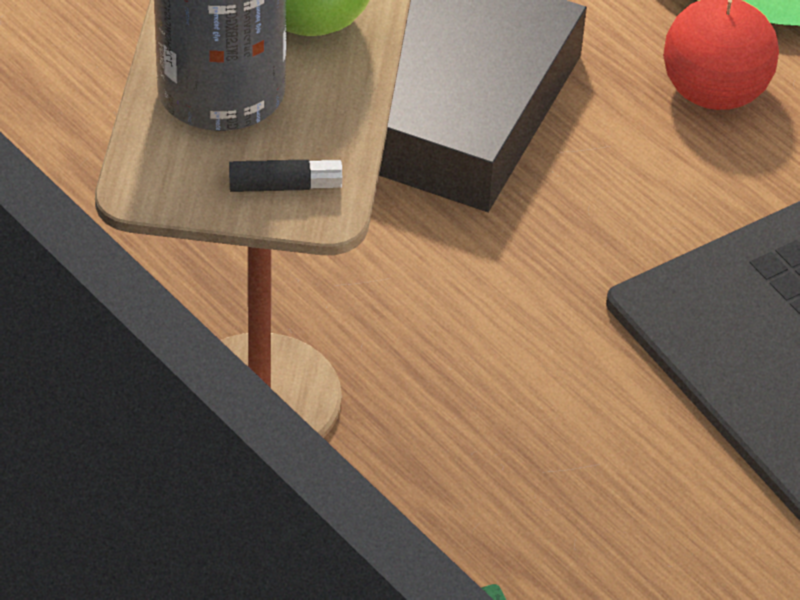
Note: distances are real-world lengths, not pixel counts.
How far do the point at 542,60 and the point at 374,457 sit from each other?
0.980 ft

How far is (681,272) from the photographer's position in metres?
1.544

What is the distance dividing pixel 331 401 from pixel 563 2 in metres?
0.332

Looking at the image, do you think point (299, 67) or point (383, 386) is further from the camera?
point (383, 386)

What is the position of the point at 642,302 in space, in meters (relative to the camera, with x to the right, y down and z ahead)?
(0.139, 0.001, 1.527)

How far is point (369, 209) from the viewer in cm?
125.2

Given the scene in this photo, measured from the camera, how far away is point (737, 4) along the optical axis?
5.339ft

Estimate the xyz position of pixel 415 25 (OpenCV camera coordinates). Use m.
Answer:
(0.010, -0.168, 1.634)

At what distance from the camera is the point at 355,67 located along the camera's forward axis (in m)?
1.318

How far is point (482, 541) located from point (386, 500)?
24.26 inches

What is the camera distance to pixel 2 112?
163.0 centimetres

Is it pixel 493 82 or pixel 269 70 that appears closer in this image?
pixel 269 70

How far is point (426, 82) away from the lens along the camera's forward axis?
1.600 m

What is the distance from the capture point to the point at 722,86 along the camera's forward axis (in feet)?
5.301

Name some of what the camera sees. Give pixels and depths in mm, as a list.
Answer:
- plug (284, 175): 1249 mm

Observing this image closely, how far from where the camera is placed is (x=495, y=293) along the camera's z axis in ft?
5.065

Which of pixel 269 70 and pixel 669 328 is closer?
pixel 269 70

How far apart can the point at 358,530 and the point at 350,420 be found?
67.2 cm
